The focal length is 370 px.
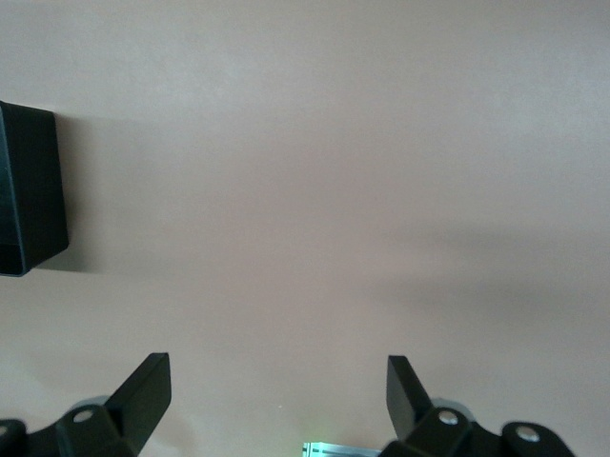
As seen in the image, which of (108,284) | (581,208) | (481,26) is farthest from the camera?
(108,284)

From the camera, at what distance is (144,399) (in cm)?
12.5

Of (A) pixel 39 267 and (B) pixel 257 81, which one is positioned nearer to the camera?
(B) pixel 257 81

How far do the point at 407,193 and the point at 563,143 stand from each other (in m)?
0.221

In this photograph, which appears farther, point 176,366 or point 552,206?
point 176,366

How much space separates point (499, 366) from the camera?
0.595m

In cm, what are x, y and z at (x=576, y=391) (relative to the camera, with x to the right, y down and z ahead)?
(43.7, 26.4, 59.5)

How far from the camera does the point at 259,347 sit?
625 mm

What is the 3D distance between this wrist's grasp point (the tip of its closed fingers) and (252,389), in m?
0.539

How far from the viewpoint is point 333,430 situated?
654mm

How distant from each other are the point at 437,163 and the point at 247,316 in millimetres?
382

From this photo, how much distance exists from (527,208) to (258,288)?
42.2cm

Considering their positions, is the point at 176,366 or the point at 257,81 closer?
the point at 257,81

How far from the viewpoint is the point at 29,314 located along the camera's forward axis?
648 millimetres

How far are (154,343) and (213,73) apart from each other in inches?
17.97

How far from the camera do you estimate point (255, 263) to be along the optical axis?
0.587 meters

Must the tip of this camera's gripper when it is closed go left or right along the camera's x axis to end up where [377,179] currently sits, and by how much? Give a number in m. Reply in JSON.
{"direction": "right", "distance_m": 0.114}

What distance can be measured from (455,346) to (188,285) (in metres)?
0.446

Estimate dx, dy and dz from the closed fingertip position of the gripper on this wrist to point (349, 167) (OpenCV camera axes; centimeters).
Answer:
(7.2, -15.1, 37.4)

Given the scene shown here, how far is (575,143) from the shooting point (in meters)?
0.503

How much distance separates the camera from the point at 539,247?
543 millimetres

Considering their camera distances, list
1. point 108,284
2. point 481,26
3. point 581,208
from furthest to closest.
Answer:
point 108,284 → point 581,208 → point 481,26

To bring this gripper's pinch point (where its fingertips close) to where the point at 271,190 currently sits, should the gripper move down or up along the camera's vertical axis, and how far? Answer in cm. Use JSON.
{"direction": "up", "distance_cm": 11.9}

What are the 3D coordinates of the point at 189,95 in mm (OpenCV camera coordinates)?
(-171, -195, 532)

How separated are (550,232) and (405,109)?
28.0 centimetres

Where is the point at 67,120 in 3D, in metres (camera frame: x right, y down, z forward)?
(-0.366, -0.167, 0.556)

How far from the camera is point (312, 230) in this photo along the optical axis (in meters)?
0.566
